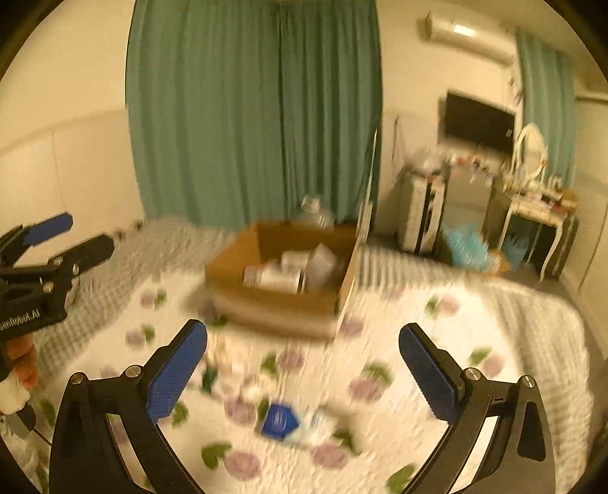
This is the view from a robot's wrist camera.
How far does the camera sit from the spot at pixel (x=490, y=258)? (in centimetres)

116.6 centimetres

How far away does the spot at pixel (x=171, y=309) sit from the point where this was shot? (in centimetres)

41.5 centimetres

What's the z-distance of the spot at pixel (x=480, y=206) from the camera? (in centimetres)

139.2 centimetres

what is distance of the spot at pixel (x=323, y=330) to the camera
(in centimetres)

32.8 centimetres

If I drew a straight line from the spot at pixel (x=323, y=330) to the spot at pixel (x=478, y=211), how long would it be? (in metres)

1.767 metres

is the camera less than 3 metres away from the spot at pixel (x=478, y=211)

yes

